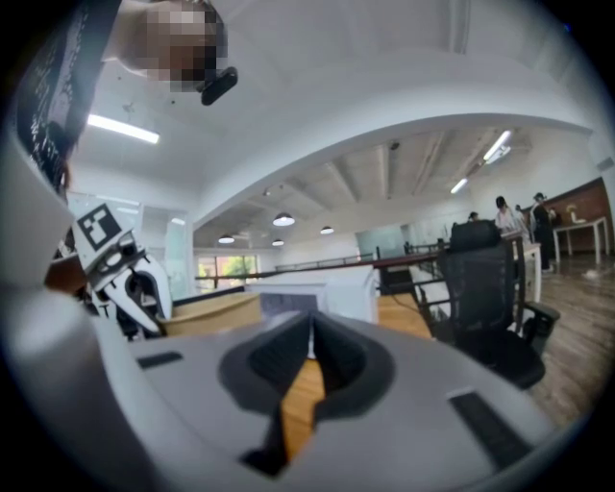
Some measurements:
further back: the spot at column 211, row 155 or the spot at column 199, row 139: spot at column 211, row 155
depth of the spot at column 409, row 248 (meters): 4.75
the spot at column 204, row 182 camera distance (meters): 2.67
the spot at column 360, row 216 → the spot at column 409, row 248 length (meters): 2.25
distance camera to the spot at column 311, row 184 (meters): 4.79
